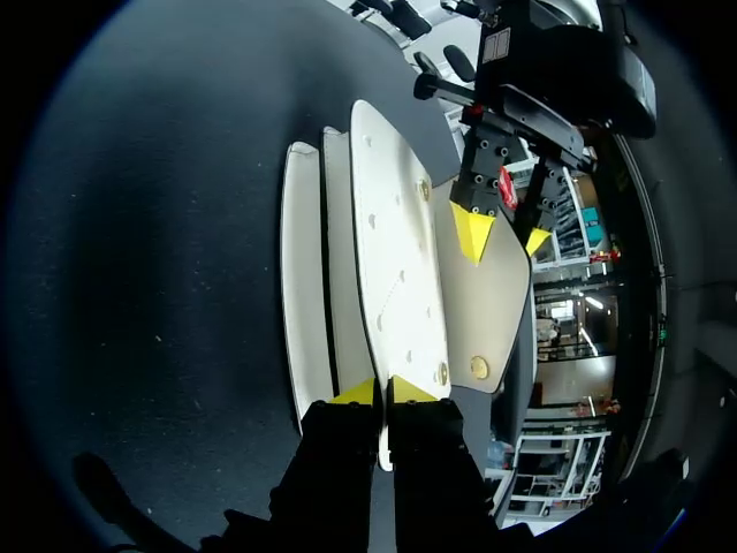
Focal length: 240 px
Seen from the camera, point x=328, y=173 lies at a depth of fifteen centimetres.
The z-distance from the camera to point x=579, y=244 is one hundred eighty-five centimetres.
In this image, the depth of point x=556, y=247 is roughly two hundred two centimetres.
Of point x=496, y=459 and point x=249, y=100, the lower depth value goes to point x=249, y=100.
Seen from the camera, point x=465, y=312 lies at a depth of eighteen centimetres.
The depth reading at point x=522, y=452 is two hundred sixteen centimetres.
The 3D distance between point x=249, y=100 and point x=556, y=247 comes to two hundred sixty-nine centimetres.
